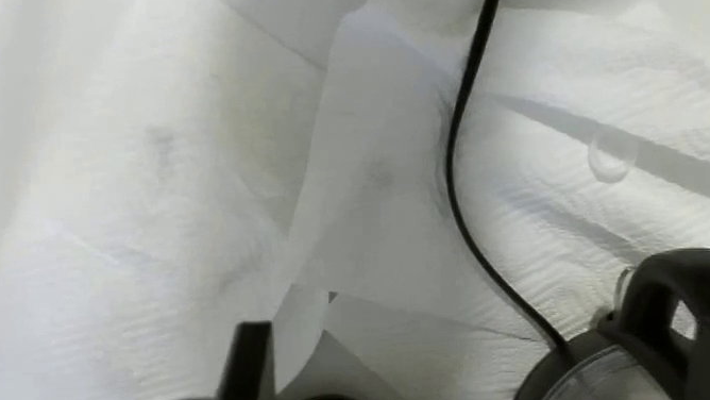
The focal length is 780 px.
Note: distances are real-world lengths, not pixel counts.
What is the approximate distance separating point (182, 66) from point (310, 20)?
7.8 cm

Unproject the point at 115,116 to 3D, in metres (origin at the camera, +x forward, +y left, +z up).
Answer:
(0.448, 0.137, 0.047)

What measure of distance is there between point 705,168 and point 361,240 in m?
0.203

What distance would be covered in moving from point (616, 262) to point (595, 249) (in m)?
0.016

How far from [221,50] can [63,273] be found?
15.9 centimetres

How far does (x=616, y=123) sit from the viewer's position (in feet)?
1.505

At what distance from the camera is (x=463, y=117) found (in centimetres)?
47.2

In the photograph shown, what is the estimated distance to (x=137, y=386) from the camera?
45.6cm

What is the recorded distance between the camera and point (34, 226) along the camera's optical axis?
44.9cm

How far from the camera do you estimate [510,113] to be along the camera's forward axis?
46.8 cm

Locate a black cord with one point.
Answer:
(452, 148)

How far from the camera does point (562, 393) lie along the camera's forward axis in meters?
0.473

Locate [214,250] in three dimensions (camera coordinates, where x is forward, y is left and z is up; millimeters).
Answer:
(458, 83, -30)

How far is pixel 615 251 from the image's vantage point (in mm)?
488

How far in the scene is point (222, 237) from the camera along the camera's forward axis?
1.502ft
